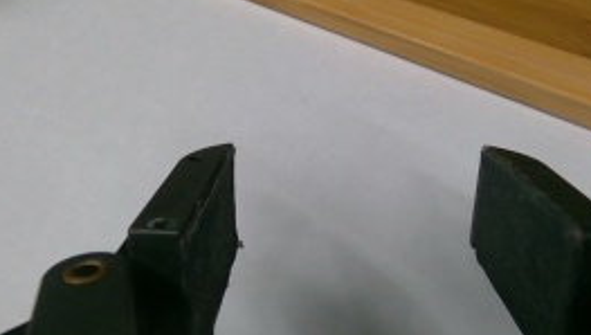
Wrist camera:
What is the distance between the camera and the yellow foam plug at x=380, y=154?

No yellow foam plug in view.

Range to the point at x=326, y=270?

About 5.2 inches.

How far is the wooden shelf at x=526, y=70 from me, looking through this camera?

About 6.0 inches.

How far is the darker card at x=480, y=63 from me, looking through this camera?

No darker card in view.

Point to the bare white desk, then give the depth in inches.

x=1, y=100, 7.6 inches

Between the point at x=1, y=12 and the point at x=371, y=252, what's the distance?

About 8.4 inches.

